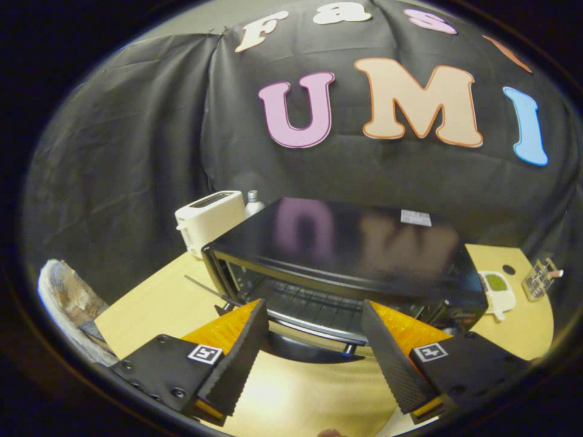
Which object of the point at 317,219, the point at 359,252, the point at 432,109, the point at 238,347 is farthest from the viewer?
the point at 432,109

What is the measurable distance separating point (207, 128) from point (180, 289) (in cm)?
72.0

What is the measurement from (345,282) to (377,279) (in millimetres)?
28

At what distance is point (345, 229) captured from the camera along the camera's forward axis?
0.774 ft

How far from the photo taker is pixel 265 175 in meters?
0.750

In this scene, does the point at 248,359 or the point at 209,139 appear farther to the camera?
the point at 209,139

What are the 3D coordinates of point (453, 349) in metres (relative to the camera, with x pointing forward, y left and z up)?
(0.044, -0.068, -0.066)

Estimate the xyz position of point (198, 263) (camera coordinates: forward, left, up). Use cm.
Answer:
(47.8, 25.2, -13.3)

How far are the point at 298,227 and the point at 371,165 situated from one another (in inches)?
16.39

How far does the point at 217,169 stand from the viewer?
2.631ft

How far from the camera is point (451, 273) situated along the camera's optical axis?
0.136 m

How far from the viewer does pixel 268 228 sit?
0.258 m

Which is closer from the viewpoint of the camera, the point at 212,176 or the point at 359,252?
the point at 359,252

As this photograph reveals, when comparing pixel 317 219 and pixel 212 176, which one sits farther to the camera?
pixel 212 176

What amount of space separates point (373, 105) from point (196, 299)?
27.88 inches

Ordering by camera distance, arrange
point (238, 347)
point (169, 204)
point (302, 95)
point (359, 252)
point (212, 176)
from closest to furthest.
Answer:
point (238, 347) → point (359, 252) → point (302, 95) → point (169, 204) → point (212, 176)

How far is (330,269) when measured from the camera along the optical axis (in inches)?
6.62

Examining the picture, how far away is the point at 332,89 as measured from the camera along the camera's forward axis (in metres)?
0.473

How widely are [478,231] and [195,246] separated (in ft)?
2.706

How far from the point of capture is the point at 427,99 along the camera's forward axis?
0.340m

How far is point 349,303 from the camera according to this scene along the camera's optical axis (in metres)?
0.280

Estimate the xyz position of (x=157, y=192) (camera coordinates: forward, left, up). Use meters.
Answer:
(0.613, 0.502, 0.113)

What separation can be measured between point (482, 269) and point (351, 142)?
552 millimetres
